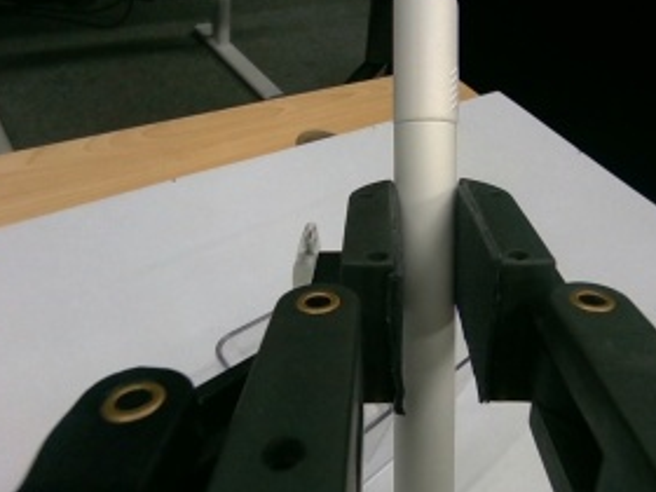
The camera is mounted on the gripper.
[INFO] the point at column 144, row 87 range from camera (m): 1.675
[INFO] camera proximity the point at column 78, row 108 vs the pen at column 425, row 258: pen at column 425, row 258
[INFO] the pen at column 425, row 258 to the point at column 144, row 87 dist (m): 1.757
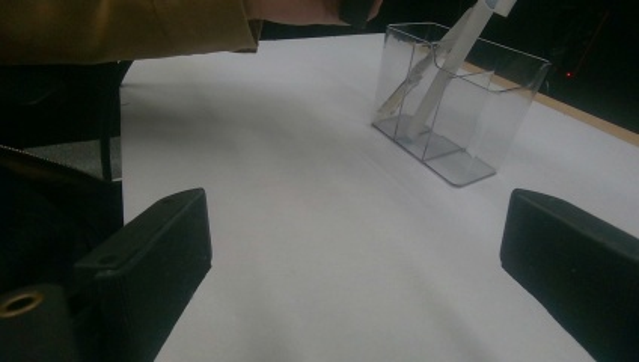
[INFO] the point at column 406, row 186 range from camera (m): 0.275
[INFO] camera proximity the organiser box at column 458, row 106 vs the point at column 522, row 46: organiser box at column 458, row 106
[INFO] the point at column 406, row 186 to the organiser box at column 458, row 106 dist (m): 0.075
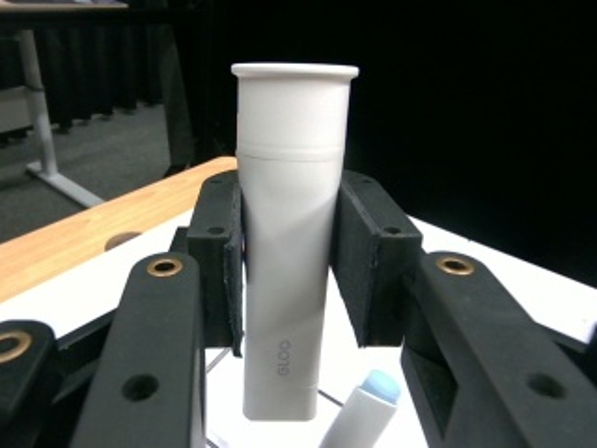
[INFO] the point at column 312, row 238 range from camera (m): 0.103
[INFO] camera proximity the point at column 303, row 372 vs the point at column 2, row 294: point at column 303, row 372
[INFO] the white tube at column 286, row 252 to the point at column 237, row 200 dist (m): 0.018
